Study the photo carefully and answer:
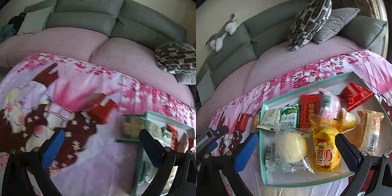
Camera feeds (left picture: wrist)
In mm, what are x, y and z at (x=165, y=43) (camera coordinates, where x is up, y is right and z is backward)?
(534, 623, -585)

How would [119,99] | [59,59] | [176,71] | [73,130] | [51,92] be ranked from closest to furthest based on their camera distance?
[73,130] < [51,92] < [119,99] < [59,59] < [176,71]

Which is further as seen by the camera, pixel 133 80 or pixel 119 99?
pixel 133 80

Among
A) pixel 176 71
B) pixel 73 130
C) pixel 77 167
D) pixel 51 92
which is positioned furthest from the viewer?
pixel 176 71

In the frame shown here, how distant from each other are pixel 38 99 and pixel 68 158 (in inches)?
6.44

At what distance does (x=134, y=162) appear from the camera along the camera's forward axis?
166 mm

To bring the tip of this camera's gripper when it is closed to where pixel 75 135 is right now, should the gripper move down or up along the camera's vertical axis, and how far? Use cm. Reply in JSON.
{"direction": "down", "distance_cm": 3.9}

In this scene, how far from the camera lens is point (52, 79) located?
260 mm

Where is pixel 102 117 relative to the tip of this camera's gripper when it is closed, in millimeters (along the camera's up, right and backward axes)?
(-1, 5, -73)

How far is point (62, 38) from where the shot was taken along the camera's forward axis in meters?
0.493

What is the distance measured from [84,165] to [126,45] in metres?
0.682

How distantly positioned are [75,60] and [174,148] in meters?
0.472

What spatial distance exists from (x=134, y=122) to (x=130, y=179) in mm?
142

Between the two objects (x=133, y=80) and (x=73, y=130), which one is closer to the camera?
(x=73, y=130)

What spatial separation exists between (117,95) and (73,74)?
15.6 cm

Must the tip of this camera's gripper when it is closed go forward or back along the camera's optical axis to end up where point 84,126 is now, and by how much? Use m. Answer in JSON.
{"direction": "forward", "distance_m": 0.075}

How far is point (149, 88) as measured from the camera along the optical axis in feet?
1.063

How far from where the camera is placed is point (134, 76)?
0.364 metres

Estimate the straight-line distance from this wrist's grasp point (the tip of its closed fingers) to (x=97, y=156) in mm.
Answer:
90

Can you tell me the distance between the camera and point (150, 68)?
0.408 meters

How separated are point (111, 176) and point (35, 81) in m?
0.330

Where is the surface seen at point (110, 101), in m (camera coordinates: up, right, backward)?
(-0.010, 0.032, -0.227)

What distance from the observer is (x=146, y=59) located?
0.450 m

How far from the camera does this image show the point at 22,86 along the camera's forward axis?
221mm

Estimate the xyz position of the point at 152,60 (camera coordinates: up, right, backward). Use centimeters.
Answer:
(23.7, 33.3, -46.4)

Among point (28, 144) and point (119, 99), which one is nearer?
point (28, 144)

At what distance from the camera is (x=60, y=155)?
156 mm
